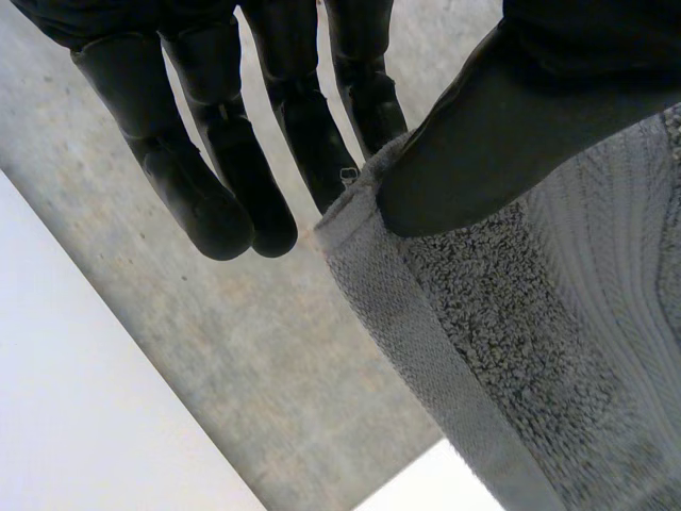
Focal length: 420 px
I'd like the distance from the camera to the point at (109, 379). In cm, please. Approx. 62.5 centimetres.
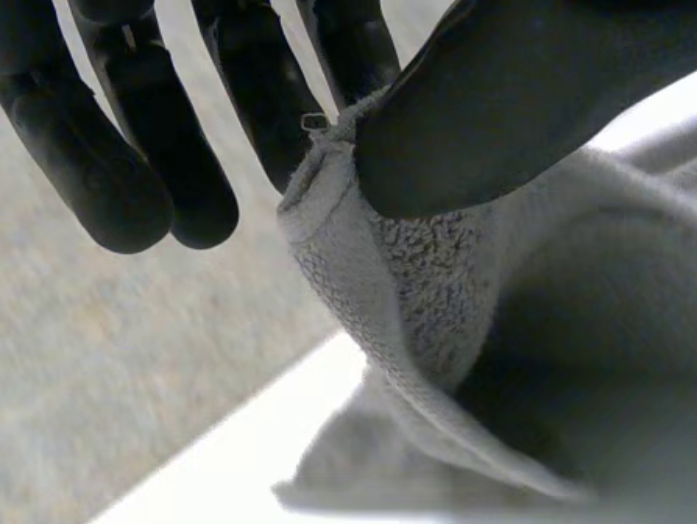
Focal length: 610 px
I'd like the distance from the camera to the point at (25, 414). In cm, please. Approx. 53.7 centimetres.
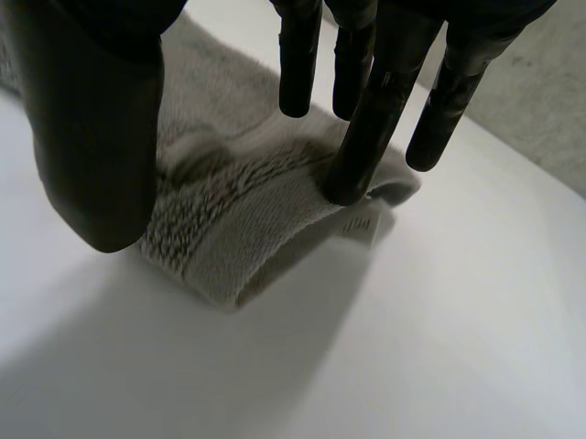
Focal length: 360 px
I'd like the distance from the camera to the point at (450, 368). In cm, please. Approx. 17.9 centimetres.
